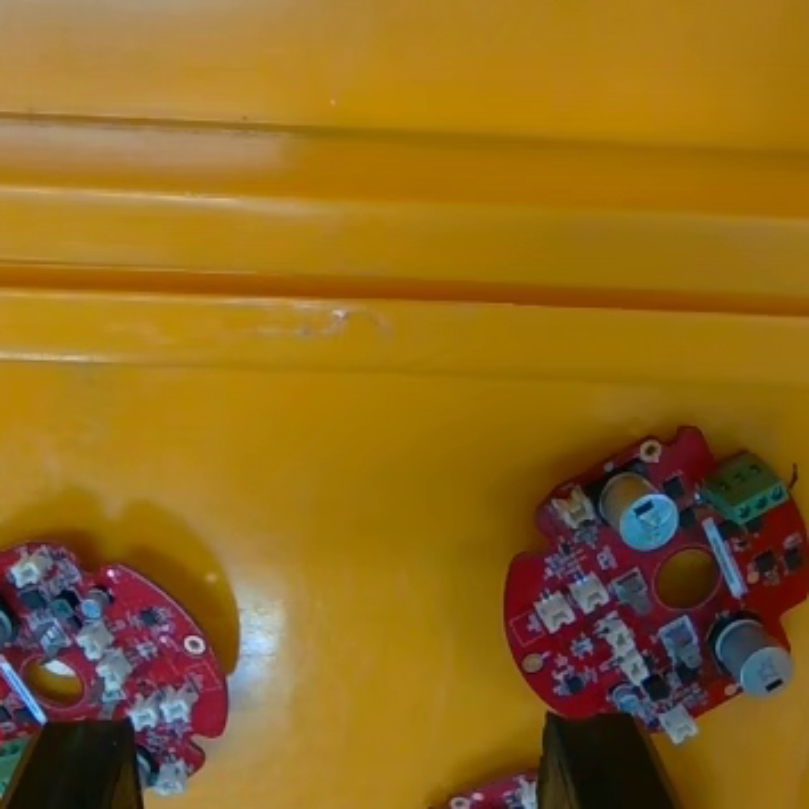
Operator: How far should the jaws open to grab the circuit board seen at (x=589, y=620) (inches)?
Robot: Probably around 3.6 in.
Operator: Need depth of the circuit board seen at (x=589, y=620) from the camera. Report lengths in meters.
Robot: The camera is 0.252 m from the circuit board seen at (x=589, y=620).
